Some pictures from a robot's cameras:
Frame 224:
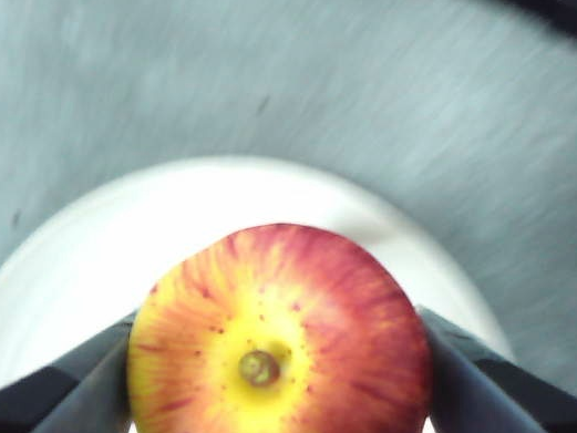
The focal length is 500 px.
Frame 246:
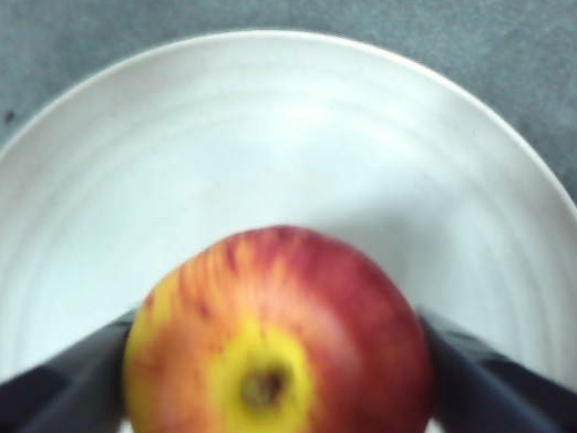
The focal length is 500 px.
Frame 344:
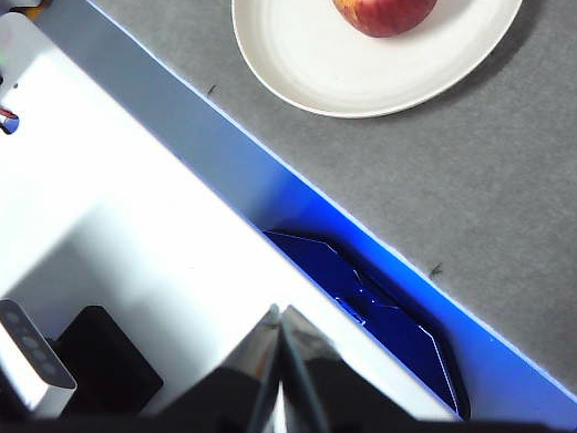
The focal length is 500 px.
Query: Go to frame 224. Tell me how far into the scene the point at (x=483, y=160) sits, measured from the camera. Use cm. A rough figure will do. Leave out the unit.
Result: 21
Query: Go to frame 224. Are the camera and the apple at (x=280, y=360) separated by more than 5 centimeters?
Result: yes
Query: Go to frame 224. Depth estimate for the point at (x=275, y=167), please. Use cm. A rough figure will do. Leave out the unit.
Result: 19
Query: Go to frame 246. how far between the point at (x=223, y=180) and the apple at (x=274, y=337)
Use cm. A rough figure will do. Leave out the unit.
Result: 9
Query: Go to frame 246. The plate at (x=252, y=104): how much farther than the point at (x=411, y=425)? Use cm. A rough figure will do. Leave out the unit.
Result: 7
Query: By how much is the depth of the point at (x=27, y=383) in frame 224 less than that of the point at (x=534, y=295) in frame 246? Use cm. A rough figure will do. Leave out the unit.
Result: 6
